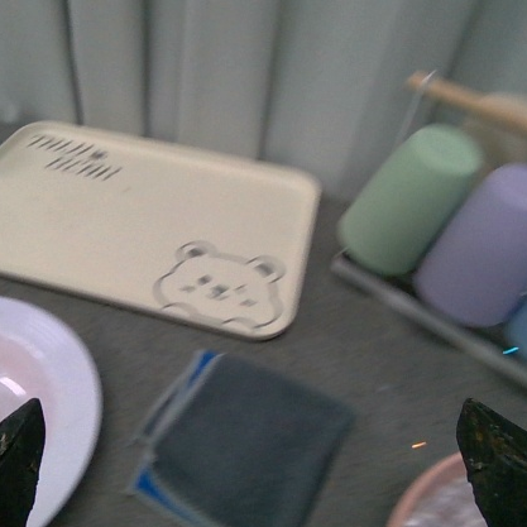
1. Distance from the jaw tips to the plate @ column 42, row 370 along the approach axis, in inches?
9 in ahead.
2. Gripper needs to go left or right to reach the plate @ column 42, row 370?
I'm going with left.
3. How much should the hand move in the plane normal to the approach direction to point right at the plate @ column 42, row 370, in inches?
Aligning the claw with the plate @ column 42, row 370 in gripper coordinates takes 5 in to the left and 7 in down.
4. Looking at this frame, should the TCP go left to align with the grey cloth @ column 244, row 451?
No
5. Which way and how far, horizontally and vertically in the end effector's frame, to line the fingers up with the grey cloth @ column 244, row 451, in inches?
Move the gripper 1 in to the right and 8 in down.
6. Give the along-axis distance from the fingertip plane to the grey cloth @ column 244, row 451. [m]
0.17 m in the pointing direction.
